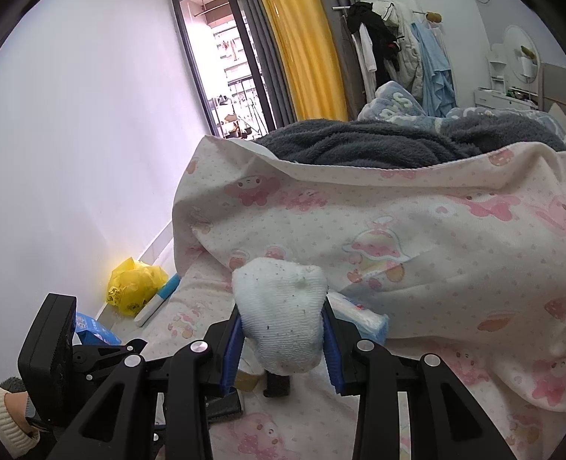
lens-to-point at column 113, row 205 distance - 1.017 m.
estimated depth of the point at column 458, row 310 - 0.119 m.
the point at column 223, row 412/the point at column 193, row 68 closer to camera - The point at column 223, row 412.
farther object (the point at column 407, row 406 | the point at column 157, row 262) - The point at column 157, row 262.
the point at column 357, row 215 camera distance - 0.195 m.
